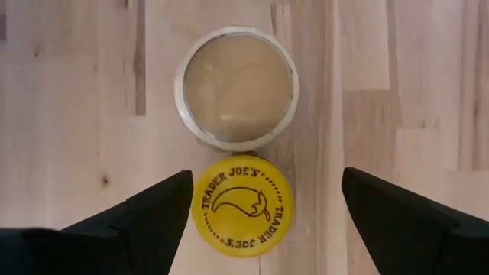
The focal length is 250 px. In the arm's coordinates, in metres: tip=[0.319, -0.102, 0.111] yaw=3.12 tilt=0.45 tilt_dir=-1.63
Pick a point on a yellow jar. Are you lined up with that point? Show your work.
Yellow jar: at (242, 204)
Going straight down, the gripper lands at: (268, 182)
Error right in the image ≈ -0.012 m
Error up in the image ≈ -0.009 m
Image right, in the arm's axes = (cos(yaw), sin(yaw)) = (cos(3.12), sin(3.12)) = (-1.000, 0.022)
Image up, in the arm's axes = (-sin(yaw), cos(yaw)) = (-0.022, -1.000)
Move = error right * image right + error up * image up = -0.012 * (-1.000, 0.022) + (-0.009) * (-0.022, -1.000) = (0.012, 0.009) m
New position = tip + move = (0.319, -0.102) + (0.012, 0.009) = (0.331, -0.093) m
Distance to move = sqrt(0.012^2 + 0.009^2) = 0.015 m
Lined up (within 0.02 m)? 0.015 < 0.02, so yes
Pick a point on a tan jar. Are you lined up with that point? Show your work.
Tan jar: at (238, 85)
Going straight down, the gripper lands at: (268, 182)
Error right in the image ≈ -0.014 m
Error up in the image ≈ 0.045 m
Image right, in the arm's axes = (cos(yaw), sin(yaw)) = (cos(3.12), sin(3.12)) = (-1.000, 0.022)
Image up, in the arm's axes = (-sin(yaw), cos(yaw)) = (-0.022, -1.000)
Move = error right * image right + error up * image up = -0.014 * (-1.000, 0.022) + 0.045 * (-0.022, -1.000) = (0.013, -0.045) m
New position = tip + move = (0.319, -0.102) + (0.013, -0.045) = (0.332, -0.147) m
Distance to move = sqrt(0.013^2 + (-0.045)^2) = 0.047 m
Lined up (within 0.02 m)? 0.047 >= 0.02, so no
